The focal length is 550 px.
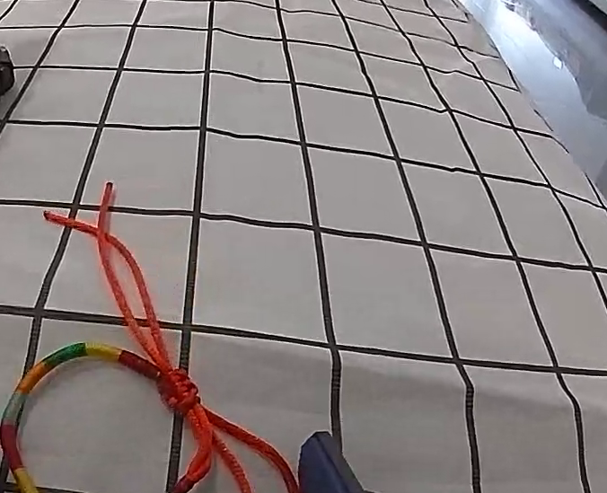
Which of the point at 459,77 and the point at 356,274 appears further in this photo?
the point at 459,77

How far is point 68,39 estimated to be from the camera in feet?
0.804

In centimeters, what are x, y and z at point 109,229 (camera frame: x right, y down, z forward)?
(-5.8, -0.6, 16.0)

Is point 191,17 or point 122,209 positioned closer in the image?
point 122,209

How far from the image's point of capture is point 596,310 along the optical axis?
0.190 m

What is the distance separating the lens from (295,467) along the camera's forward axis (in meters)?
0.123

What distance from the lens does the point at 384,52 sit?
0.296 meters

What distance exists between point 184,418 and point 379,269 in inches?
3.13

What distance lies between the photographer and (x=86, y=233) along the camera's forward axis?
15.8 centimetres

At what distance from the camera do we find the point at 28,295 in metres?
0.137

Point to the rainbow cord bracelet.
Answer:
[92, 437]

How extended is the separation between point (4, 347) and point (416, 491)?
0.365 ft

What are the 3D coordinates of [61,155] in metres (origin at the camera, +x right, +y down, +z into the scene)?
(-0.084, -0.034, 0.181)

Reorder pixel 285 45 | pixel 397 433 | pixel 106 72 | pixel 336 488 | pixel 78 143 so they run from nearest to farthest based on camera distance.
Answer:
pixel 336 488
pixel 397 433
pixel 78 143
pixel 106 72
pixel 285 45

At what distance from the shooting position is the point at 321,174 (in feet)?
0.663

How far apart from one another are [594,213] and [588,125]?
2.656 meters

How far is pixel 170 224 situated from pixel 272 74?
11.3 centimetres

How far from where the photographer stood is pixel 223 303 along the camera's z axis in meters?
0.151
